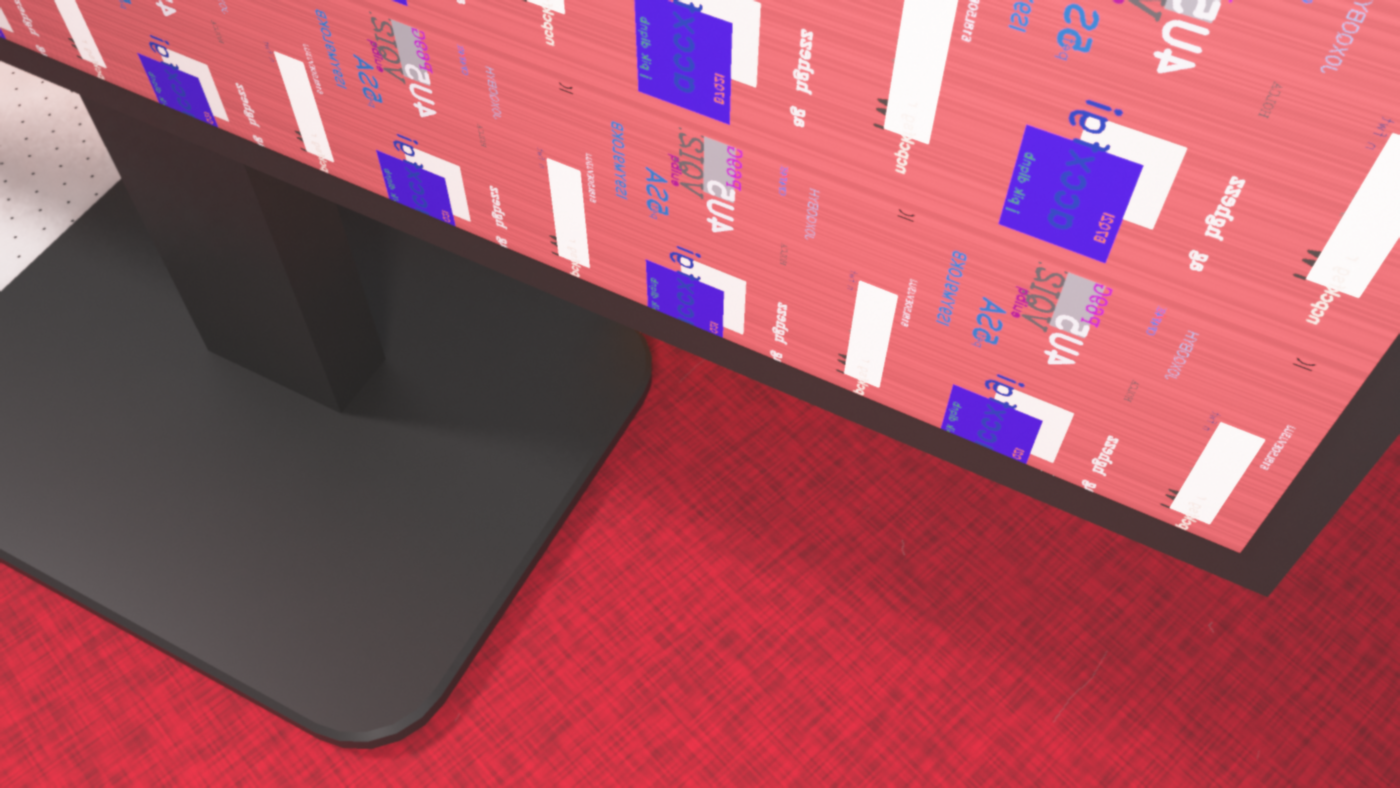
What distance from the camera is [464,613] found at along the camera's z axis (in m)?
0.389

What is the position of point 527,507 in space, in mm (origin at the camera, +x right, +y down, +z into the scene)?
(-54, 35, 409)

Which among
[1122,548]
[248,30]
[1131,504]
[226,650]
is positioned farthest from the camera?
[1122,548]

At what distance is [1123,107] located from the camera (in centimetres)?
18.3

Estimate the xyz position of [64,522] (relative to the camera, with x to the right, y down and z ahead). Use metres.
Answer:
(-0.196, 0.040, 0.405)

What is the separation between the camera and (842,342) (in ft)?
0.835

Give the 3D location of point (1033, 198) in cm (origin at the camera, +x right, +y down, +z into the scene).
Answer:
(5.2, -3.0, 20.4)

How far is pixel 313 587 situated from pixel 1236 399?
0.906 feet

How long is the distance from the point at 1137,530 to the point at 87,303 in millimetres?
362

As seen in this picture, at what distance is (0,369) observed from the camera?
0.438 metres

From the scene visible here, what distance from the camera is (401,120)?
269mm

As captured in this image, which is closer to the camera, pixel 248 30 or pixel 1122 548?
pixel 248 30

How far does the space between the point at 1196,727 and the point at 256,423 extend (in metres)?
0.304

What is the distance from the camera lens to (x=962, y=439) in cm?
26.0

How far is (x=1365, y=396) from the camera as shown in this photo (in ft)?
0.663

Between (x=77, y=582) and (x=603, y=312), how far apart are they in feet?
0.687

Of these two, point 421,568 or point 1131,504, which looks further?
point 421,568

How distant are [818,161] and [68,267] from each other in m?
0.344

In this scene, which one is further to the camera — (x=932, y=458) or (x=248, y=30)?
(x=932, y=458)

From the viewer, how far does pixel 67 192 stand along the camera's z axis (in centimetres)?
49.8

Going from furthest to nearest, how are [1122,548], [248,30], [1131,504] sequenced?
[1122,548] > [248,30] > [1131,504]

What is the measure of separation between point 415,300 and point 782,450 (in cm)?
13.8

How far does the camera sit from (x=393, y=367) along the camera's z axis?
44.0cm
